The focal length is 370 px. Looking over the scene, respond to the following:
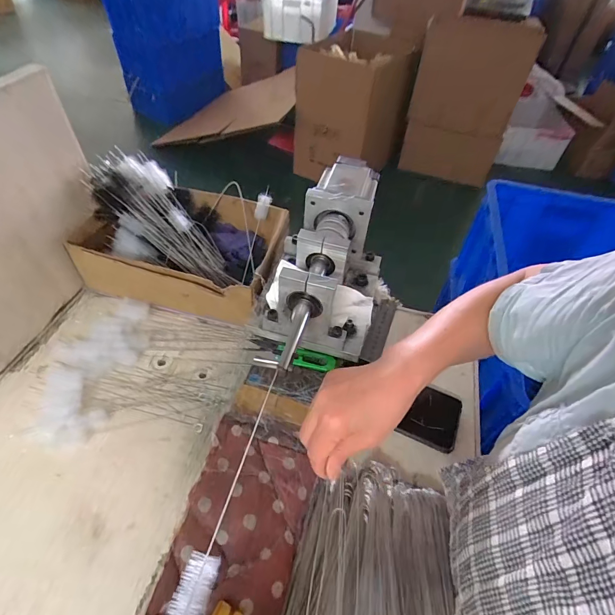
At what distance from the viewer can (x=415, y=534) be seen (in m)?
0.373

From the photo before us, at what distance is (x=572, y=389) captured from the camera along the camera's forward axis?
258mm

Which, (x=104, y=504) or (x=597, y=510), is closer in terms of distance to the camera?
(x=597, y=510)

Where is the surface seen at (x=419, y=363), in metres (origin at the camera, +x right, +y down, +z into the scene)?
(0.101, 0.051, 0.332)

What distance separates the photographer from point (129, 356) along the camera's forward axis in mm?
501

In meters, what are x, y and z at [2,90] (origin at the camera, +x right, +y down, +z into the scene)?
(-0.339, -0.241, 0.410)

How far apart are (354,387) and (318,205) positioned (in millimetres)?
255

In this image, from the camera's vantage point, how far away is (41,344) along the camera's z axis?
520 millimetres

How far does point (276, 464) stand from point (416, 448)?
0.181m

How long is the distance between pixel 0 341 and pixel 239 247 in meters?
0.343

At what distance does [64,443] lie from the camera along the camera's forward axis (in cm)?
42.3

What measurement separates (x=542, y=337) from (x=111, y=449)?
455mm

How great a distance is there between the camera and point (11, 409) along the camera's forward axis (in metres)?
0.440

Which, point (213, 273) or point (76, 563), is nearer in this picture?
point (76, 563)

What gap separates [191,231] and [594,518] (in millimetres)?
550

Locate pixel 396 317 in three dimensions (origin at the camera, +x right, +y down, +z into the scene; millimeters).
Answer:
(140, 16, 582)

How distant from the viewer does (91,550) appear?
0.367 meters

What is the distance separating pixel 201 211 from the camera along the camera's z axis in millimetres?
622

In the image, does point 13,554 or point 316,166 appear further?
point 316,166

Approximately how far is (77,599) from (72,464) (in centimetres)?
12.9

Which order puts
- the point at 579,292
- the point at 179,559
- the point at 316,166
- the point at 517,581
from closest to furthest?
1. the point at 517,581
2. the point at 579,292
3. the point at 179,559
4. the point at 316,166

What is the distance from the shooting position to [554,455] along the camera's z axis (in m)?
0.236

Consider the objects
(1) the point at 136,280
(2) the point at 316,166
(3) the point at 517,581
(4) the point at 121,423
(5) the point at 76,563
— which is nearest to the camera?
(3) the point at 517,581
